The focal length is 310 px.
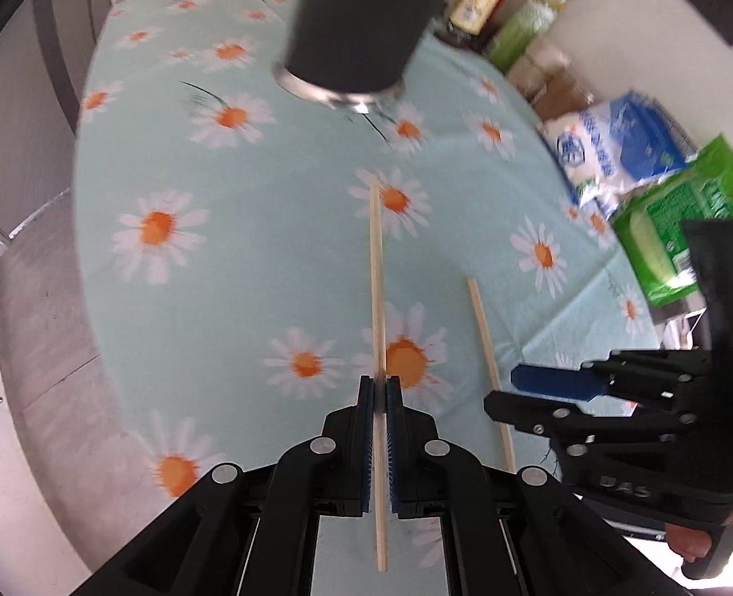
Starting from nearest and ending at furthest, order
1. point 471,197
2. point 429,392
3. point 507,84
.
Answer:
point 429,392 → point 471,197 → point 507,84

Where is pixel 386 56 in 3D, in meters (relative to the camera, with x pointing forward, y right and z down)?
(0.181, 0.012, -0.178)

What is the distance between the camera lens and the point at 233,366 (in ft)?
0.466

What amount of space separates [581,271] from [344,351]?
0.231m

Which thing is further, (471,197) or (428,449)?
(471,197)

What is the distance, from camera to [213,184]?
0.166 m

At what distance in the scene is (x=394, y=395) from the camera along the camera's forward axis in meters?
0.106

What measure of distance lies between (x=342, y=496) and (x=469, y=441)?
0.123m

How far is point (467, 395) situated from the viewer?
17.2 centimetres

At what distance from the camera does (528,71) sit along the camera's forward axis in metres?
0.275

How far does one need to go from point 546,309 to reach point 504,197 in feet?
0.321

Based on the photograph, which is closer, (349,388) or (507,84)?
(349,388)

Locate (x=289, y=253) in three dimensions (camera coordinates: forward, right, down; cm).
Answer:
(16.7, -4.2, -2.4)

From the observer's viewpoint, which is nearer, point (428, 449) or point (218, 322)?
point (428, 449)

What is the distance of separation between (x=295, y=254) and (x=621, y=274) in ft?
1.119

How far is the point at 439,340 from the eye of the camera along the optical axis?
0.582 ft

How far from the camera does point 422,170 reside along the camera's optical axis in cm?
21.4

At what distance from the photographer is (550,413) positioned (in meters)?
0.119

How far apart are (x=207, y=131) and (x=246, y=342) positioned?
0.487ft

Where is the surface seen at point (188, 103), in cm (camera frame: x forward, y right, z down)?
(17.8, -13.8, -14.9)

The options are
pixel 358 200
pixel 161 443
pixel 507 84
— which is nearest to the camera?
pixel 161 443

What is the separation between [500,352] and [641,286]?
0.911 ft

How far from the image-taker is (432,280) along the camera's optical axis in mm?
188
